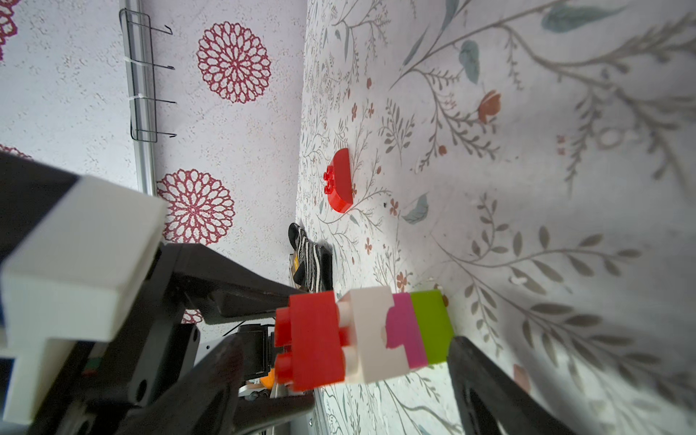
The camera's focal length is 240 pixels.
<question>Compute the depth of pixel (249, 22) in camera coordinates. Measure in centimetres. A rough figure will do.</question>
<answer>61 centimeters</answer>
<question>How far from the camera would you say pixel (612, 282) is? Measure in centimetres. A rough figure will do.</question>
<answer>7 centimeters</answer>
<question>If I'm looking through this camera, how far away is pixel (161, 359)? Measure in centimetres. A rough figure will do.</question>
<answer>11 centimeters</answer>
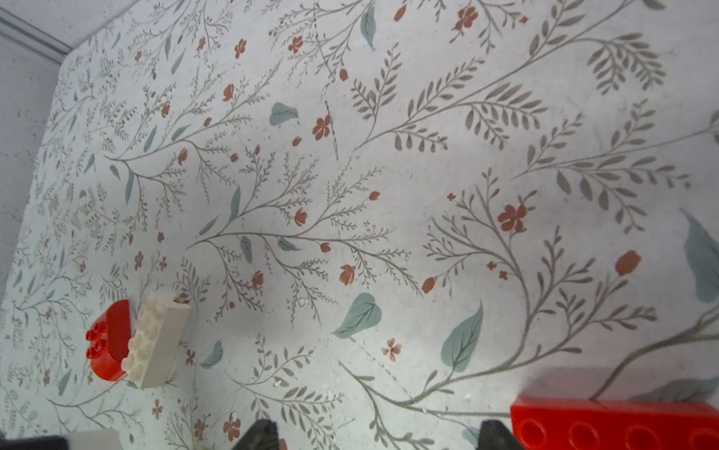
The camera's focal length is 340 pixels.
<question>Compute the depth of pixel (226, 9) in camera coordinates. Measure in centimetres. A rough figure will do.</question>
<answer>35 centimeters</answer>
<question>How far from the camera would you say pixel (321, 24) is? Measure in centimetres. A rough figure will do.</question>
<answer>27 centimeters</answer>
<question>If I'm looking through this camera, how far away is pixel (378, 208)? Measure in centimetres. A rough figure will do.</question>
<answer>20 centimeters</answer>
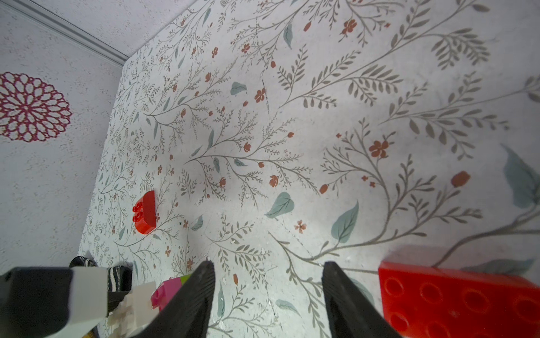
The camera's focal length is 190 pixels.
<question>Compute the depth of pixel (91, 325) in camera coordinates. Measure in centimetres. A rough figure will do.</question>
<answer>11 centimeters</answer>
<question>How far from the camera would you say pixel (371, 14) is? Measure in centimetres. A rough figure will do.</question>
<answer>17 centimeters</answer>
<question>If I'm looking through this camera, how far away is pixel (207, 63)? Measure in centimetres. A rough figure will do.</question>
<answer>32 centimeters</answer>
